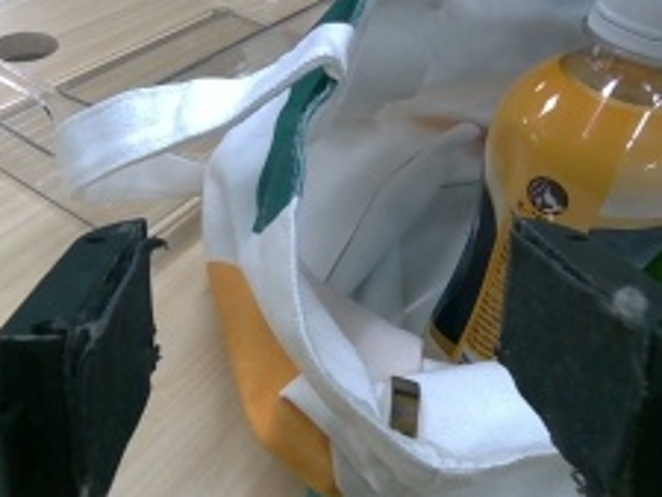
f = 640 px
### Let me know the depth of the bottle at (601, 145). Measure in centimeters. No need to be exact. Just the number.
16

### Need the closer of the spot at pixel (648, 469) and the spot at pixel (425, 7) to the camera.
spot at pixel (648, 469)

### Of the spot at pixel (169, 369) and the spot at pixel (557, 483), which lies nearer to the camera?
spot at pixel (557, 483)

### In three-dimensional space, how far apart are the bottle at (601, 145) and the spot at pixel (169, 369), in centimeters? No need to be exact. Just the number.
18

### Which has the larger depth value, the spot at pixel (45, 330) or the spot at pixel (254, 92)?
spot at pixel (254, 92)

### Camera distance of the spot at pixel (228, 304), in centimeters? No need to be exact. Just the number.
22

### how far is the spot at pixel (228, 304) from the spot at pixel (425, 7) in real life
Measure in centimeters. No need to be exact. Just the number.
17

